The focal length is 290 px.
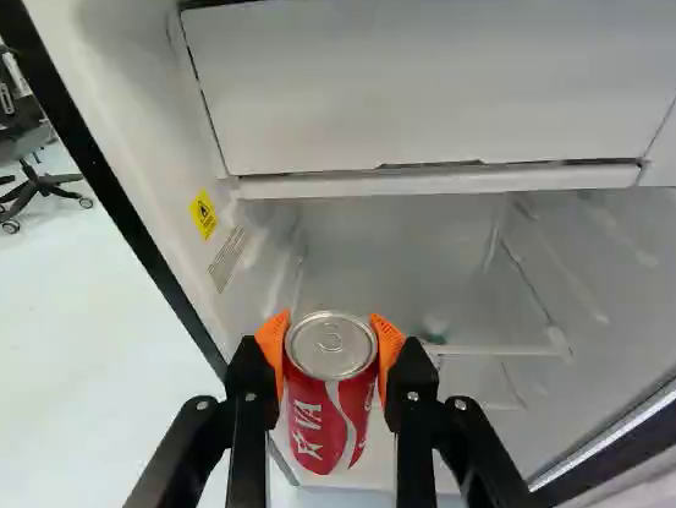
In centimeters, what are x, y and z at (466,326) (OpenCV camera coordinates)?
(24.5, 13.8, 54.3)

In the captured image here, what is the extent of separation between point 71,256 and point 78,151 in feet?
5.183

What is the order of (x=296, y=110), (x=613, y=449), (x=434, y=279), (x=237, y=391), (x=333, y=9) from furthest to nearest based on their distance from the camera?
(x=434, y=279) → (x=613, y=449) → (x=296, y=110) → (x=333, y=9) → (x=237, y=391)

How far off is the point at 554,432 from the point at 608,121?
0.390 metres

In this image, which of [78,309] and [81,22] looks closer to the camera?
[81,22]

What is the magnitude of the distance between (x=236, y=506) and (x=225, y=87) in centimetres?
23.1

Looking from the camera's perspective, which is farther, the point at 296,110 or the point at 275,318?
the point at 296,110

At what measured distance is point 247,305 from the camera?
309 mm

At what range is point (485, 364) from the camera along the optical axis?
0.518 metres

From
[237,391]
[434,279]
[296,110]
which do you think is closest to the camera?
[237,391]

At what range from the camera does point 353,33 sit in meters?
0.184

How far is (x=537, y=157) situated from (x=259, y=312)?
308mm

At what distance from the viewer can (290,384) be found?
162 millimetres

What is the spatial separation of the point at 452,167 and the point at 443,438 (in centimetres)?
21.2

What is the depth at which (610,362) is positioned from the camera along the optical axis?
30.2 cm

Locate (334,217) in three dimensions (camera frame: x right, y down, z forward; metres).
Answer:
(-0.006, -0.071, 0.587)

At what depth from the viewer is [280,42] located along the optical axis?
0.614ft

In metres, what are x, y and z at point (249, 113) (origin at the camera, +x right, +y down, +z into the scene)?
(-0.063, -0.100, 0.216)

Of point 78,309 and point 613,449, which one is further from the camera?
point 78,309

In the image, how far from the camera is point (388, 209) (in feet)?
1.874

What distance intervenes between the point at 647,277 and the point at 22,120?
7.100ft

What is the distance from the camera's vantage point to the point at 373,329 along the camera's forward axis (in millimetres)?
177

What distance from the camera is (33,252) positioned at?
53.87 inches
